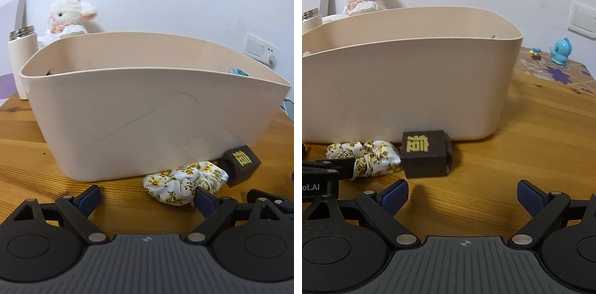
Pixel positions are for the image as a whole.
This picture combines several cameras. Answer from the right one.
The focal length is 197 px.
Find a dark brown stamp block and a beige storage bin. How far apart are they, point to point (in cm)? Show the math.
Dark brown stamp block: at (425, 154), depth ≈ 16.3 cm
Beige storage bin: at (393, 89), depth ≈ 14.7 cm
Difference across the image ≈ 5.8 cm
Depth difference = 16.3 − 14.7 = 1.6 cm
Total distance = √(difference across the image² + depth difference²) = √(5.8² + 1.6²) = 6.0 cm
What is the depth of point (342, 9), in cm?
49.8
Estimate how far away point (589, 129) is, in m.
0.255
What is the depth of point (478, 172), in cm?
19.2
